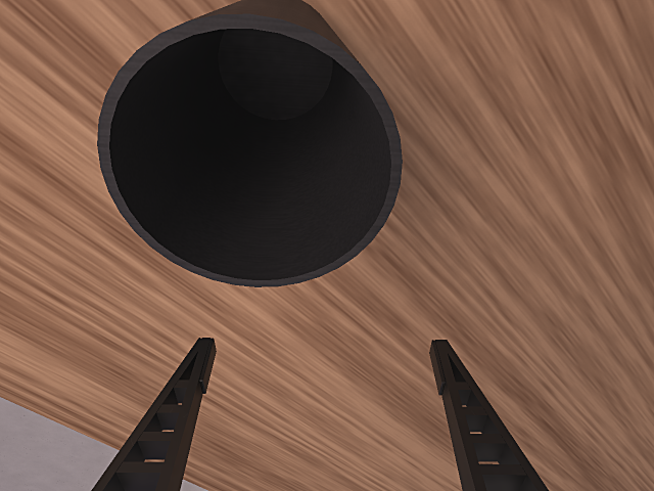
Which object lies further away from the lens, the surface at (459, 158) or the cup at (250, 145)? Of the surface at (459, 158) and the cup at (250, 145), the one with the larger depth is the surface at (459, 158).
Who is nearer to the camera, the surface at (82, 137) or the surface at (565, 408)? Between the surface at (82, 137) and the surface at (565, 408), the one that comes first in depth is the surface at (82, 137).
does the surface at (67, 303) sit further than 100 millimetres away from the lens yes
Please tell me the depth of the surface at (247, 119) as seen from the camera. Looking through the camera, the surface at (247, 119) is about 218 millimetres away.
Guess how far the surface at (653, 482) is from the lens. Measured from the camera, the surface at (653, 482) is 470 millimetres away.
